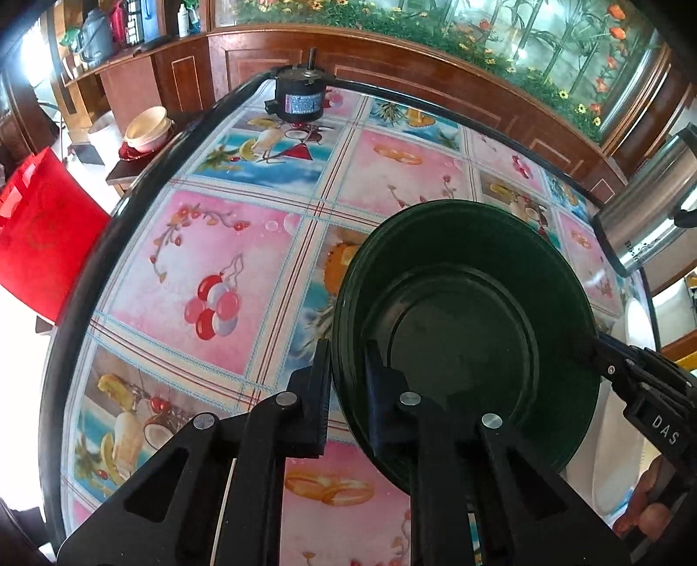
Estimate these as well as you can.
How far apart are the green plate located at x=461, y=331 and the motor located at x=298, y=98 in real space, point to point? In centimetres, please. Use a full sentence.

In the real scene, the green plate located at x=461, y=331 and the motor located at x=298, y=98 are separated by 27.0 cm, point to point.

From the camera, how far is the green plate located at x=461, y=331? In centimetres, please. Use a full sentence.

The camera sees the green plate located at x=461, y=331 at a depth of 16.7 cm.

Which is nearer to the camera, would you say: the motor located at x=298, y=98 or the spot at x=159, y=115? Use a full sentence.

Measured from the camera, the closer of the motor located at x=298, y=98 and the spot at x=159, y=115 is the motor located at x=298, y=98.

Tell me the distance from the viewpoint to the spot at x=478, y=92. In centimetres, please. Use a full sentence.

Along the camera's viewing axis, the spot at x=478, y=92 is 69.9 cm out.

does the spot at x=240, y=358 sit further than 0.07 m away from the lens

Yes.

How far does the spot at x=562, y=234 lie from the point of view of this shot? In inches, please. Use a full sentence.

The distance between the lens and the spot at x=562, y=234 is 10.2 in.

